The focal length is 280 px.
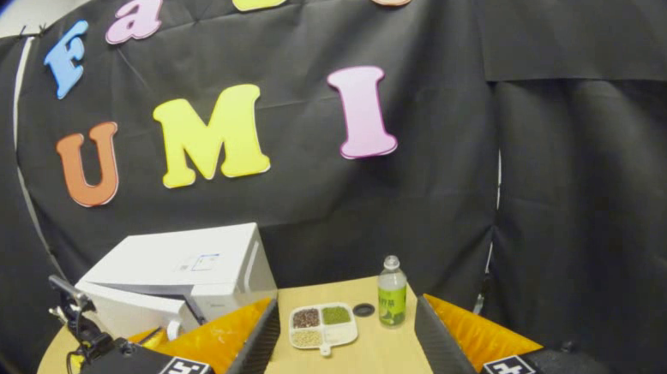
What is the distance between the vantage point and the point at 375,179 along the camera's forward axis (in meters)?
0.809

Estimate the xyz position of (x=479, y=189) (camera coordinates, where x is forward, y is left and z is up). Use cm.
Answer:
(84.8, -50.4, -0.6)

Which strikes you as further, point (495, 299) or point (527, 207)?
point (495, 299)

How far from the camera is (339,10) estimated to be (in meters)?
0.670

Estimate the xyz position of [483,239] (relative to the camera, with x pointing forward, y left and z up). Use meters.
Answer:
(0.907, -0.571, -0.221)

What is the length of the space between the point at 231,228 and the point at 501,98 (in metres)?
0.928

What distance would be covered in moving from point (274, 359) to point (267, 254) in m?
0.399

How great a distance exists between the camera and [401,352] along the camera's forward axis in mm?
468

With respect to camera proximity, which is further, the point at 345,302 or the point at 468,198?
the point at 468,198

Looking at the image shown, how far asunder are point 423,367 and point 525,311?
2.041ft

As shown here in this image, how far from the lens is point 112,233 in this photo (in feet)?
2.380

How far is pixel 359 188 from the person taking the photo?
811mm

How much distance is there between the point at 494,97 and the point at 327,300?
89.5 centimetres

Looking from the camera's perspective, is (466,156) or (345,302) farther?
(466,156)

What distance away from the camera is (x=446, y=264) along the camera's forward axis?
915mm

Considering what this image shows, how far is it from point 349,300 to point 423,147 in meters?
0.557

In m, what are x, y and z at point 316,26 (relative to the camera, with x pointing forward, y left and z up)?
(0.685, 0.052, 0.544)

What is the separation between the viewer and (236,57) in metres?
0.692

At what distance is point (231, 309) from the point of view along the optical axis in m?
0.408

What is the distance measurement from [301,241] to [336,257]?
0.130 metres

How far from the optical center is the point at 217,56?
2.238ft
